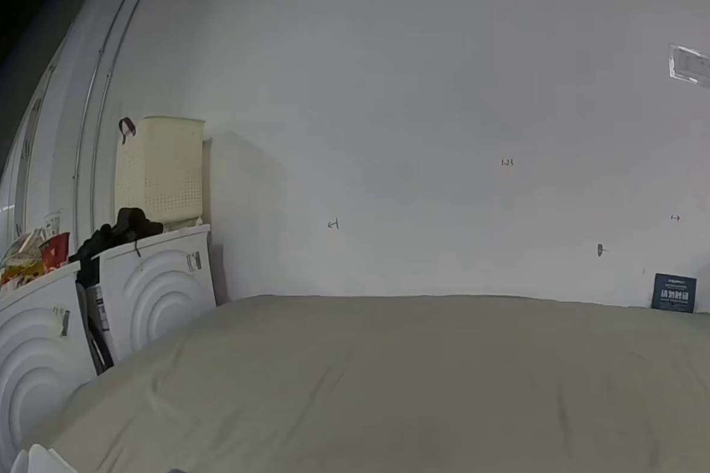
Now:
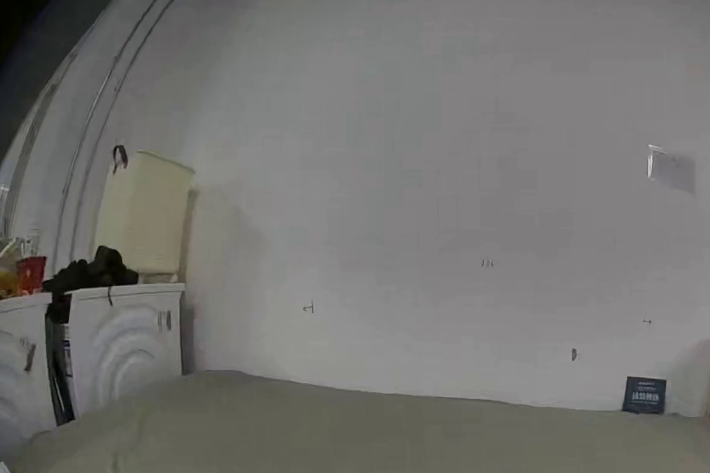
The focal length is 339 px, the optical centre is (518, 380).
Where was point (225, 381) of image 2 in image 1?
[257, 306]
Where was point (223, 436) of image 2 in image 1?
[255, 346]
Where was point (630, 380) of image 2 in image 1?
[659, 277]
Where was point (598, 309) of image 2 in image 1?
[623, 204]
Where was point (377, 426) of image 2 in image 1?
[402, 322]
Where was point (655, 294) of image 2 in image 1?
[682, 190]
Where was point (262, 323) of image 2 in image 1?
[289, 248]
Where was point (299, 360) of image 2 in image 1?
[328, 276]
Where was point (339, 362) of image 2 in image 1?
[366, 273]
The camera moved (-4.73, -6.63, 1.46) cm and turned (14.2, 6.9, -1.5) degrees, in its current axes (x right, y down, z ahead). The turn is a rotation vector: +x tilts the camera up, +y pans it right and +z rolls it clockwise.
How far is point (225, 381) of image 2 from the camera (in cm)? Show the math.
Same point in image 1: (257, 306)
Lens distortion: too large to triangulate
Estimated depth ≈ 90.2 cm
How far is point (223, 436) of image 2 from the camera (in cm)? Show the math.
Same point in image 1: (255, 346)
Lens distortion: too large to triangulate
Estimated depth ≈ 53.8 cm
